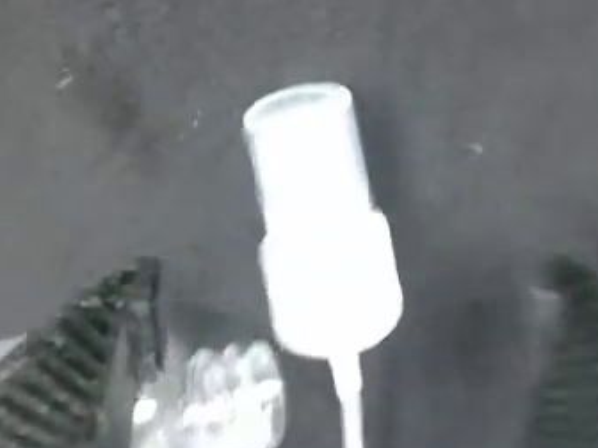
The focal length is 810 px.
Prompt: farther from camera: pixel (589,296) or pixel (72,278)?
Response: Pixel (72,278).

Prompt: Between pixel (582,429) and pixel (258,86), how much farther out is the latter? Answer in metres.
Response: 0.043 m behind.

Prompt: quick q: pixel (226,136) under 0.2 m from the cam? Answer yes or no.
Response: yes

Prompt: Estimate depth: pixel (593,111). Answer in metres.
Response: Around 0.139 m.

Prompt: what is distance of pixel (543,120) to the camera
Answer in metres.
Response: It's about 0.141 m away.

Prompt: Next, the distance between pixel (589,296) and pixel (226,136). Answer in metres.
Response: The distance is about 0.065 m.

